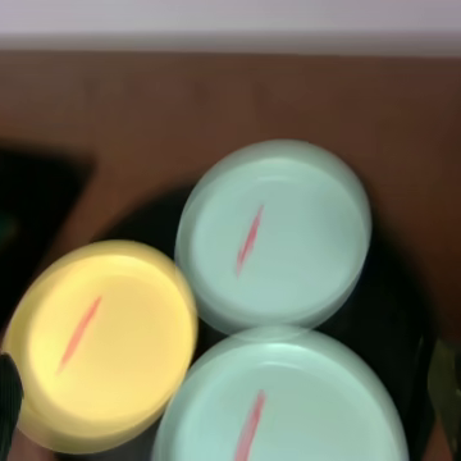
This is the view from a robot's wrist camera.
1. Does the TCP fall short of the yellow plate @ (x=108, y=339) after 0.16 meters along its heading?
yes
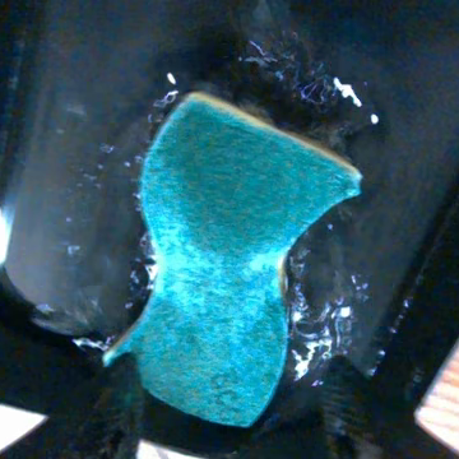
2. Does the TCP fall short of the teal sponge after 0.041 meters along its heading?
yes
